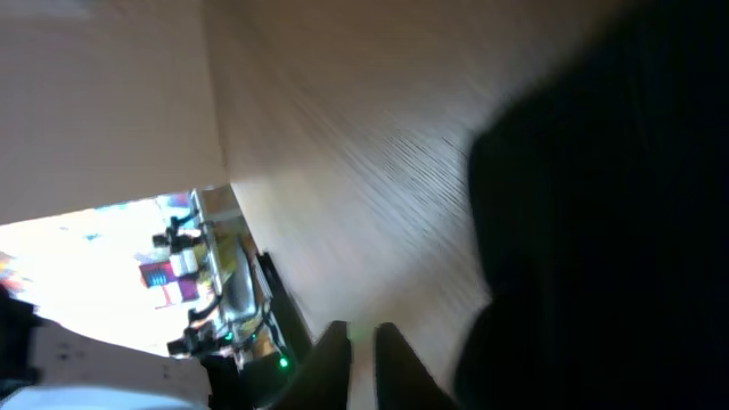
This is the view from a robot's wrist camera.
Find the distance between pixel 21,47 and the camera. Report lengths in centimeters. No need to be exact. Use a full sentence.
From where the picture was taken, pixel 21,47 is about 61 cm away.
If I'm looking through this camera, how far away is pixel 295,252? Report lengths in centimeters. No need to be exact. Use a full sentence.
In camera coordinates, pixel 295,252 has a depth of 45 cm.
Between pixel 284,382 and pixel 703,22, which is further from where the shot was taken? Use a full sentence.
Between pixel 703,22 and pixel 284,382, the more distant from the lens is pixel 284,382.
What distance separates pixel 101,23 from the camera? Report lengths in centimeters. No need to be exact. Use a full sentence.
Pixel 101,23 lies at roughly 64 cm from the camera.
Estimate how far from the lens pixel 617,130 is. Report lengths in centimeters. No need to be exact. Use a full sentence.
The estimated depth of pixel 617,130 from the camera is 10 cm.
